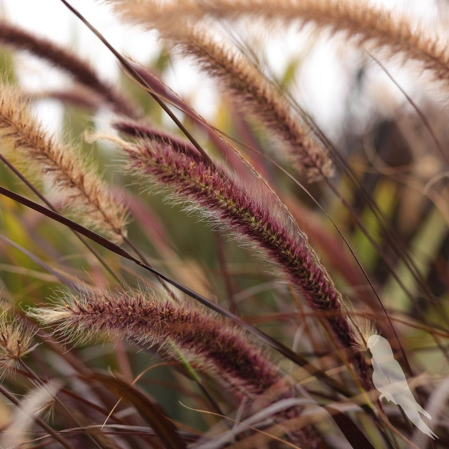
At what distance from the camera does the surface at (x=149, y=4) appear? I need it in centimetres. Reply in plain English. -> From where the picture was taken, the surface at (x=149, y=4) is about 46.2 centimetres away.
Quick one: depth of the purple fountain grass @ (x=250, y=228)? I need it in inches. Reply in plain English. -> Looking through the camera, the purple fountain grass @ (x=250, y=228) is about 15.1 inches away.
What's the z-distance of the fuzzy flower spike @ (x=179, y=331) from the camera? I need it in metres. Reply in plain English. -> The distance from the camera to the fuzzy flower spike @ (x=179, y=331) is 0.400 metres.
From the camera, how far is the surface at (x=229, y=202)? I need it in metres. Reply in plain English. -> Along the camera's viewing axis, the surface at (x=229, y=202) is 0.381 metres out.
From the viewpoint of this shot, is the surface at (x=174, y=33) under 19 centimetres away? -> No
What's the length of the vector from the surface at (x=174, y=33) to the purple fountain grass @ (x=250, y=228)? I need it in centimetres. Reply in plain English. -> A straight line from the surface at (x=174, y=33) to the purple fountain grass @ (x=250, y=228) would be 14.5 centimetres long.
